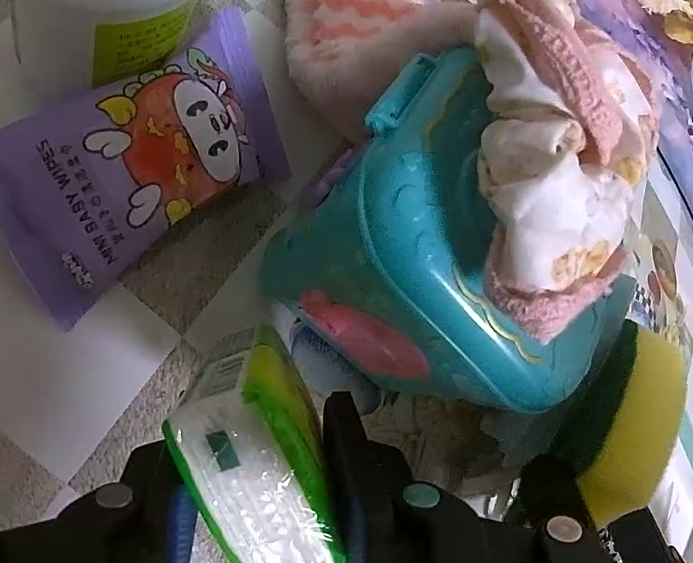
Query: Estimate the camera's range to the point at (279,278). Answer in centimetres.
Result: About 14.7cm from the camera.
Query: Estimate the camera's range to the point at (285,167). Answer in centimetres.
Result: About 16.8cm from the camera.
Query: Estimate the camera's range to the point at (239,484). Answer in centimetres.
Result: About 8.0cm from the camera.
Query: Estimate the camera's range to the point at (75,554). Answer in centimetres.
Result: About 5.6cm from the camera.
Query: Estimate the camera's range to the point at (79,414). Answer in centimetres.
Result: About 12.7cm from the camera.
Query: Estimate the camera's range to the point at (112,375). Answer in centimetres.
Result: About 13.4cm from the camera.
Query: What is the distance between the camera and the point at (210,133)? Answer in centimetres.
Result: The point at (210,133) sits about 13.1cm away.
